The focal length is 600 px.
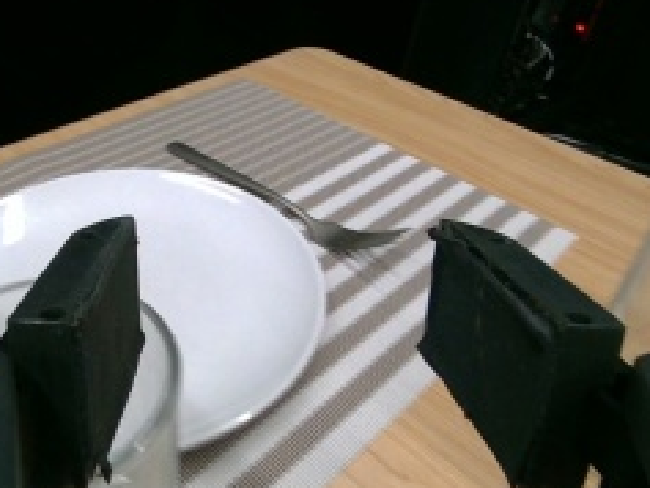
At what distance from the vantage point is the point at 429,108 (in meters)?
0.523

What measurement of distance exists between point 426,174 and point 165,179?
7.26 inches

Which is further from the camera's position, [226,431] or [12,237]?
[12,237]

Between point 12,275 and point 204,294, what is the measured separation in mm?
102

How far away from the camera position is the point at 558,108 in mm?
1871

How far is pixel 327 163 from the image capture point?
0.430 metres

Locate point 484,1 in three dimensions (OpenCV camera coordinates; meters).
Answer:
(0.348, -0.542, 1.393)

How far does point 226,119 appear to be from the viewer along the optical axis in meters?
0.464

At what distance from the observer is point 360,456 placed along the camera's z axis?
0.250 m

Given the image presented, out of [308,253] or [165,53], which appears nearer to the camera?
[308,253]

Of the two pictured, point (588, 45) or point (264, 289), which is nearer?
point (264, 289)

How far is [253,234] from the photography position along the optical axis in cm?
33.5

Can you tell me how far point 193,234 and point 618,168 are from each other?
32.5 cm

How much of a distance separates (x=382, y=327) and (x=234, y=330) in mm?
77

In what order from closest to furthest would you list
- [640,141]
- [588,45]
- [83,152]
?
[83,152], [640,141], [588,45]

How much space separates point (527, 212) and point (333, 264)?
0.485 feet

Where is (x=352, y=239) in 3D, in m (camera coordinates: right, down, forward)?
(0.015, -0.002, 0.356)

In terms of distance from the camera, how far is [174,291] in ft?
0.988

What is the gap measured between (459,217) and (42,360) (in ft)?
1.151

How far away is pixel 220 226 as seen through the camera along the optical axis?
1.123 ft

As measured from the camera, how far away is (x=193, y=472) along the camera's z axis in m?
0.231

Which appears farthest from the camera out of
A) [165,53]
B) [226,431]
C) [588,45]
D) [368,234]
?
[588,45]

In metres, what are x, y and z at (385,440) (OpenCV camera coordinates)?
(0.024, 0.083, 0.258)
